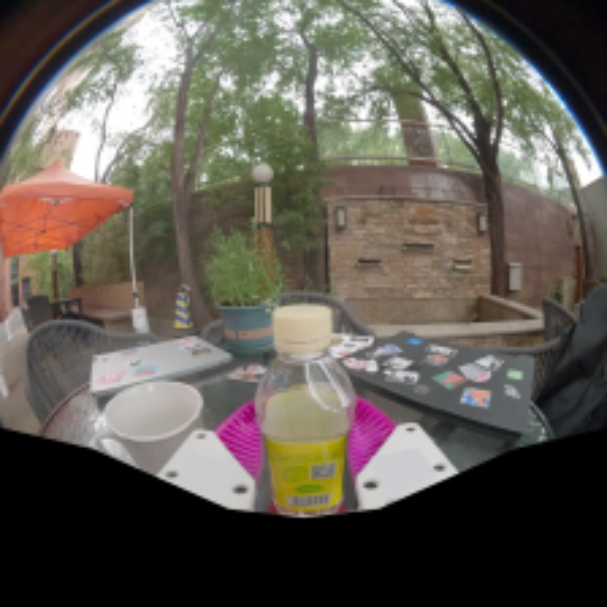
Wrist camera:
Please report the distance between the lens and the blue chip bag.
No blue chip bag visible
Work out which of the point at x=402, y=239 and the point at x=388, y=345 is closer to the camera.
The point at x=388, y=345
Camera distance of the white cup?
16.8 cm
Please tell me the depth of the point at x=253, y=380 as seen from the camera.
39.4 cm
